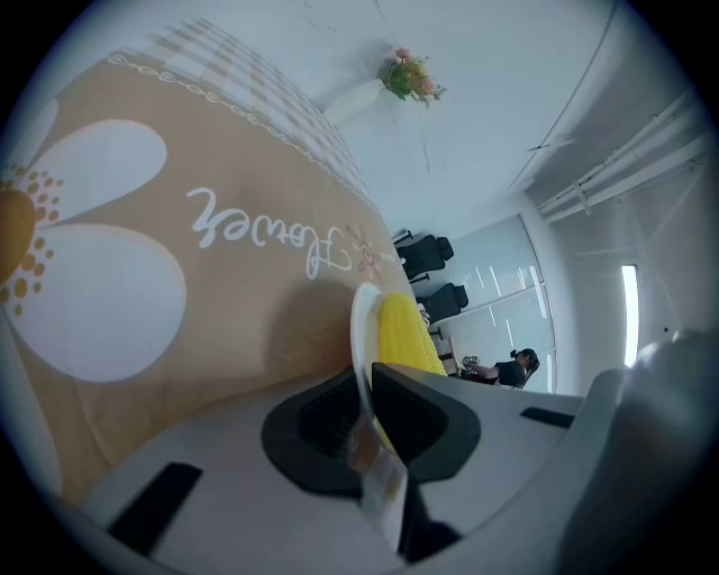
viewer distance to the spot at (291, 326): 3.9 in
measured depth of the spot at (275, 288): 3.9 in
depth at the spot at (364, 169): 29.9 in
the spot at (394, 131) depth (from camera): 22.5 in
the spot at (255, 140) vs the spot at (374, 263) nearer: the spot at (255, 140)
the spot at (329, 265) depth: 6.4 in
